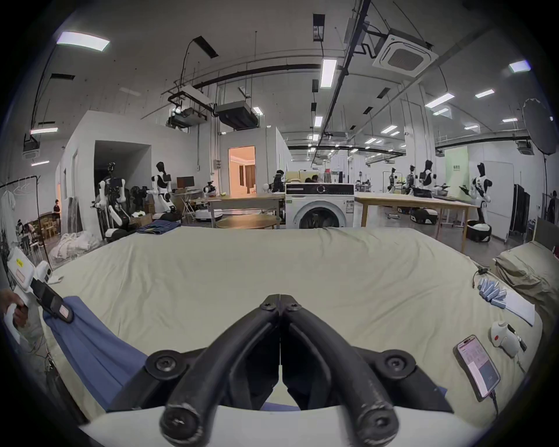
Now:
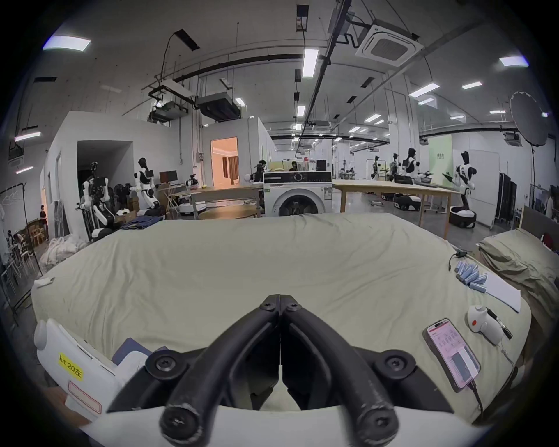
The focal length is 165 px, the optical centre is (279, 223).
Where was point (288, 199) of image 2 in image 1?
[309, 211]
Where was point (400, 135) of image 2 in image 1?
[417, 146]
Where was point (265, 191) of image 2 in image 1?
[286, 202]
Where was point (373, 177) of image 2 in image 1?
[389, 190]
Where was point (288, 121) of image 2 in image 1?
[305, 131]
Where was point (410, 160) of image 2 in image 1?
[427, 172]
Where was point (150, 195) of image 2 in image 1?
[167, 200]
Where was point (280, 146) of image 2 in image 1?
[297, 156]
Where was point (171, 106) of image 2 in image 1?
[189, 112]
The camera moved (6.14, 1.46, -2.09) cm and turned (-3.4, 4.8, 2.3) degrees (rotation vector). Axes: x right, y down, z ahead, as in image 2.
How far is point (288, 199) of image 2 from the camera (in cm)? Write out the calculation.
Match in image 1: (309, 211)
Lens distortion: small
Without the rotation = (309, 211) rotated by (3.4, -4.8, -2.3) degrees = (294, 200)
Parallax in x = 294 − 288 = 6 px, too small to triangulate
Depth ≈ 142.4 cm
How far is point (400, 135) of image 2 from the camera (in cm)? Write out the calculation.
Match in image 1: (417, 146)
Lens distortion: too large to triangulate
Depth ≈ 453.8 cm
